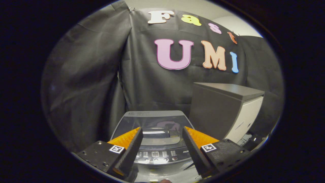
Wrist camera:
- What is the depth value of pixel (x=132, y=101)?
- That's 56.0 centimeters.
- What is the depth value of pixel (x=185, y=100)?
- That's 62.5 centimeters.
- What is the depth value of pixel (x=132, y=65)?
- That's 50.3 centimeters.
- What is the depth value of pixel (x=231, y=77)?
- That's 62.3 centimeters.
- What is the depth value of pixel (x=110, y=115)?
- That's 44.0 centimeters.
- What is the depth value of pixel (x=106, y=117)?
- That's 41.0 centimeters.
